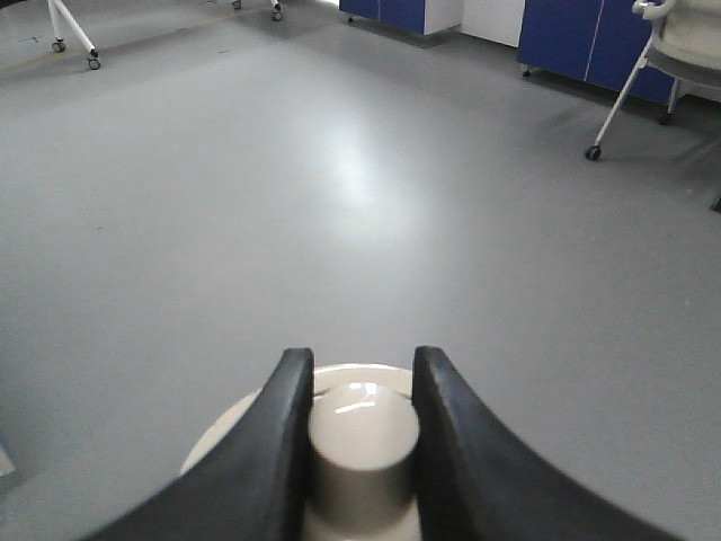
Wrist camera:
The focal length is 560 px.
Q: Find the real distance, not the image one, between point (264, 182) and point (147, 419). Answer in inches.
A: A string stretched from point (264, 182) to point (147, 419) would measure 41.8 in.
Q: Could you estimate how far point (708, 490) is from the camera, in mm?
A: Seen from the camera, point (708, 490) lies at a depth of 1133 mm.
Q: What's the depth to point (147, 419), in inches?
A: In this image, the depth of point (147, 419) is roughly 51.0 in.
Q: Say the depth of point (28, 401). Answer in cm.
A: Looking through the camera, point (28, 401) is about 132.2 cm away.
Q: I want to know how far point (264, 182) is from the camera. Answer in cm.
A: Point (264, 182) has a depth from the camera of 212.2 cm.
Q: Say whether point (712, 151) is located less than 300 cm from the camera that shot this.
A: Yes.
